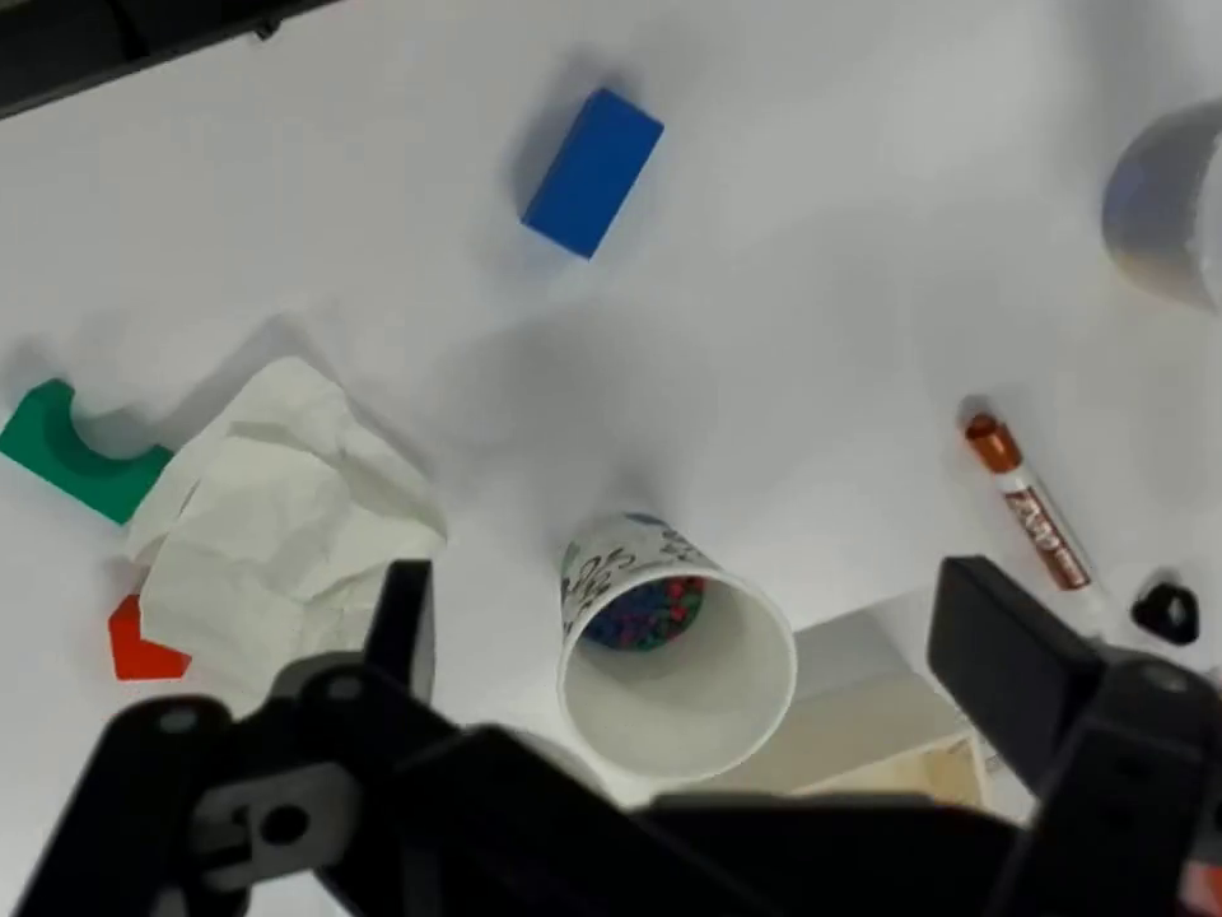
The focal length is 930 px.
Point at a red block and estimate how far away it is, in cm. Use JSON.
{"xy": [140, 648], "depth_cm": 41.5}
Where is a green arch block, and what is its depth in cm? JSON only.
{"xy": [82, 460], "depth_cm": 39.9}
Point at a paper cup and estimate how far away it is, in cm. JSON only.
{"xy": [680, 674], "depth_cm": 40.4}
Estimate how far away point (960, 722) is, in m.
0.43
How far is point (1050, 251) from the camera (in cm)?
42.1
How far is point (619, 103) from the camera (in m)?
0.37
